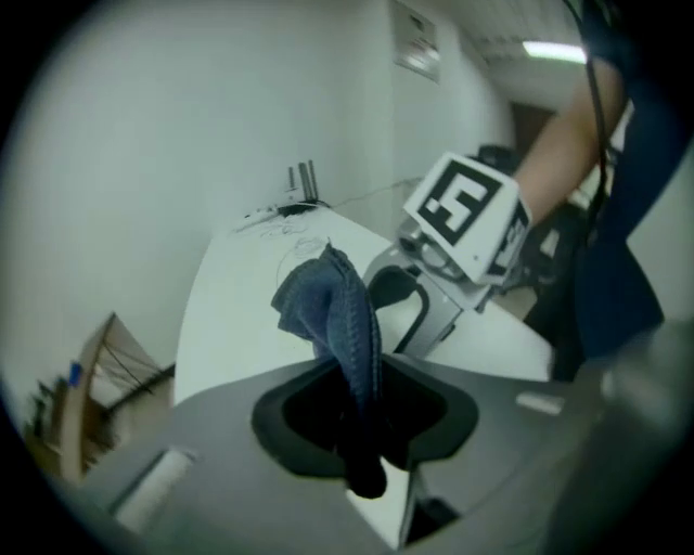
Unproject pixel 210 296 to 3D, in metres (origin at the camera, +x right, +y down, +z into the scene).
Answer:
(-0.388, 0.056, 0.361)

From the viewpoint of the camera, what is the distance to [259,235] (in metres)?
0.598

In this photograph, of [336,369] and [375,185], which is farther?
[375,185]

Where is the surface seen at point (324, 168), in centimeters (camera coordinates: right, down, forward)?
(-16.5, -62.1, 83.8)

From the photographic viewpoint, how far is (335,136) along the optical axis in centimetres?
75.5

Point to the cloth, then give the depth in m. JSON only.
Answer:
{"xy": [338, 315], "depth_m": 0.095}

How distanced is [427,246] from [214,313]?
17.65 inches

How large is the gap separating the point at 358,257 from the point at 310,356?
257mm

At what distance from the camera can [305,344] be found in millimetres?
247

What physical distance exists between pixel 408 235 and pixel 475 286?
6.3cm

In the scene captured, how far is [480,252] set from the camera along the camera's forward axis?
0.078m

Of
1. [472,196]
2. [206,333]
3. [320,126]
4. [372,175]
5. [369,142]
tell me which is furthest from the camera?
[372,175]

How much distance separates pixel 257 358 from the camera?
23.2 cm

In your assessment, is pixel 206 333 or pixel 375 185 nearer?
pixel 206 333

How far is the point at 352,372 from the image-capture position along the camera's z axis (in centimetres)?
8.4

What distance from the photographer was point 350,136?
2.575 ft

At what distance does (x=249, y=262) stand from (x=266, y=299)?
0.200m

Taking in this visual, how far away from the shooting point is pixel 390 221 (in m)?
1.206
